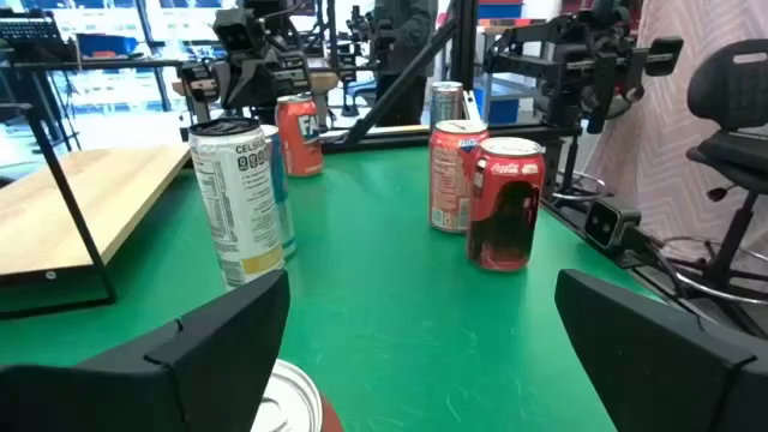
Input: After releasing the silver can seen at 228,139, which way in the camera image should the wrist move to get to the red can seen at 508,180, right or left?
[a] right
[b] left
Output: [a] right
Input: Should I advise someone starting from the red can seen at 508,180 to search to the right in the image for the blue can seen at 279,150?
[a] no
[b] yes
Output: [a] no
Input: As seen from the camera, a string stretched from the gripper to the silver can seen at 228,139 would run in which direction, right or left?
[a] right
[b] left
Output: [b] left
